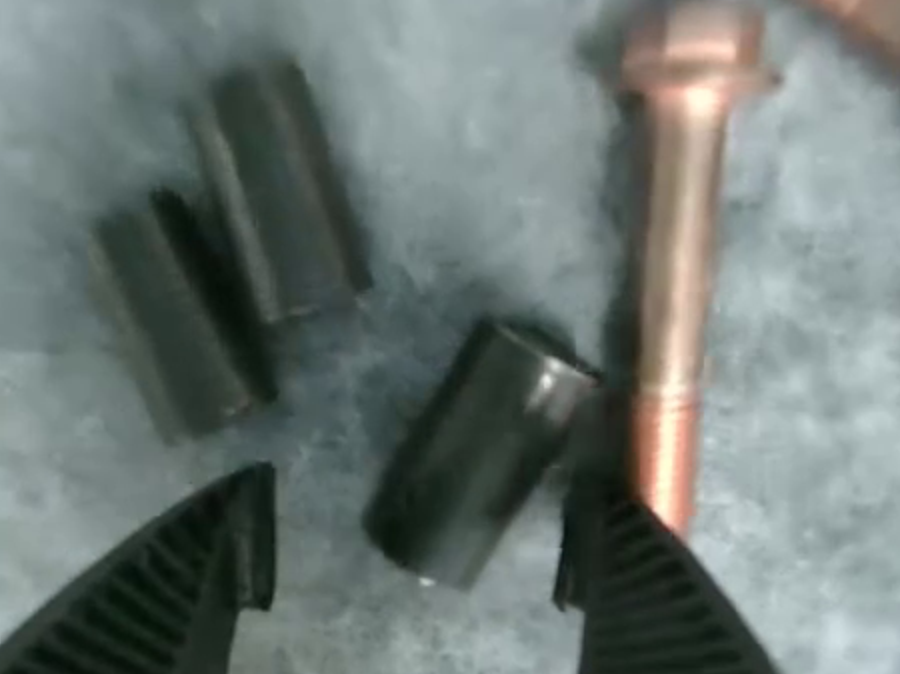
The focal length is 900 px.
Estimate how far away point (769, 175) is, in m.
0.115
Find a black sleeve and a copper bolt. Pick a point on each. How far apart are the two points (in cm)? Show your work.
Black sleeve: at (481, 451), depth ≈ 11.4 cm
Copper bolt: at (675, 245), depth ≈ 11.0 cm
Gap across the image ≈ 3.4 cm
Depth gap = 11.4 − 11.0 = 0.4 cm
Total distance = √(gap across the image² + depth gap²) = √(3.4² + 0.4²) = 3.4 cm
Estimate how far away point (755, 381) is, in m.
0.117
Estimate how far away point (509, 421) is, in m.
0.113
